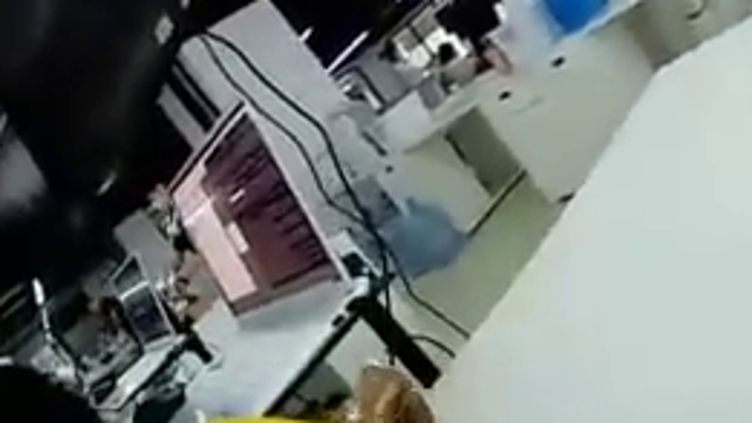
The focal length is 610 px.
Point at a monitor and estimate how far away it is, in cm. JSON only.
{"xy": [243, 214], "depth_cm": 73.6}
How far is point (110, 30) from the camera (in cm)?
53.2
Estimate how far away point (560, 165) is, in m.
3.034
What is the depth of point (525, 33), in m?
2.904
